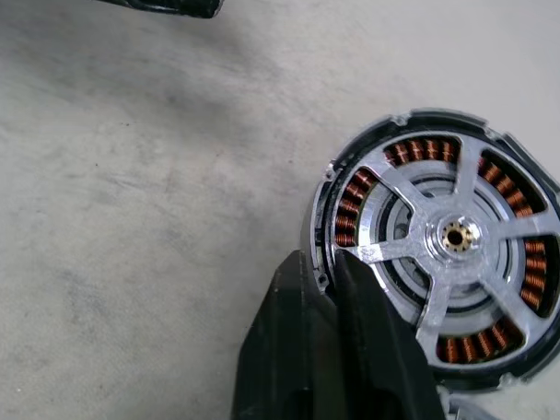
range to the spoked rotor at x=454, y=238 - 101 mm.
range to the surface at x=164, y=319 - 106 mm.
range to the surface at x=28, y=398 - 90 mm.
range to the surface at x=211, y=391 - 102 mm.
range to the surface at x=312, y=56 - 178 mm.
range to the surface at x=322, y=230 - 102 mm.
